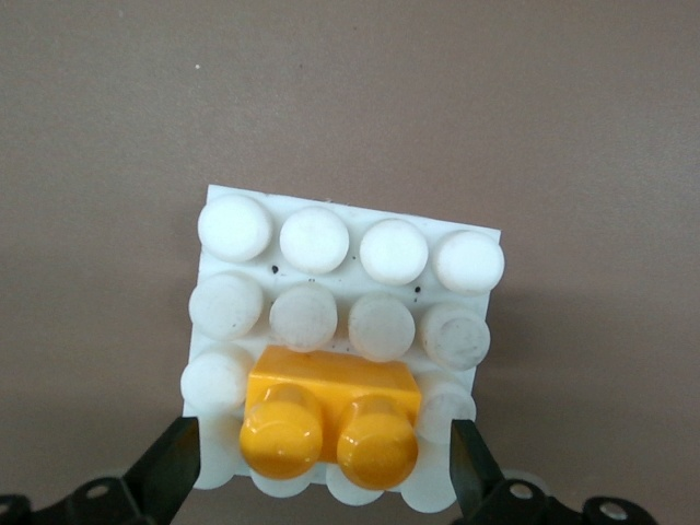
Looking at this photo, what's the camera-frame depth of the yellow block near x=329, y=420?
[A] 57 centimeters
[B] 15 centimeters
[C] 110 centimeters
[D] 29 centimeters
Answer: [B]
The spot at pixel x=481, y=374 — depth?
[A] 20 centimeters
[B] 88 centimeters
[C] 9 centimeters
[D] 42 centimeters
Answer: [A]
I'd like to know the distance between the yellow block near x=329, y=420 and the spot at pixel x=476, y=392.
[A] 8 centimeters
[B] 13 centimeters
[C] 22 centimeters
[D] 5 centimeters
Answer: [A]
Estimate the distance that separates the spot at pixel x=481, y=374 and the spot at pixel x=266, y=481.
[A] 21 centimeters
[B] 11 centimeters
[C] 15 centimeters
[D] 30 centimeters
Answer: [B]
